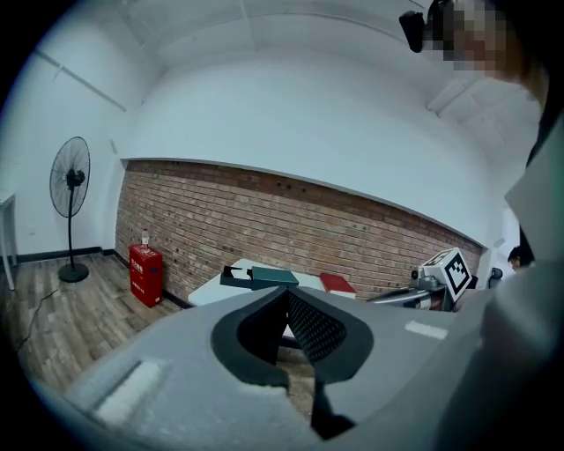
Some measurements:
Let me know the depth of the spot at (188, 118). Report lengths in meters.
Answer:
0.93 meters
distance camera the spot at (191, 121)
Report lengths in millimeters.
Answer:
924 millimeters
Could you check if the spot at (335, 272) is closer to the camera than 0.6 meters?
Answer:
no
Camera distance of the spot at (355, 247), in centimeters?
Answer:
97 centimeters
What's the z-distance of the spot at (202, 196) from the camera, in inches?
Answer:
41 inches
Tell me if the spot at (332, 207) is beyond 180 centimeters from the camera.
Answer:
no
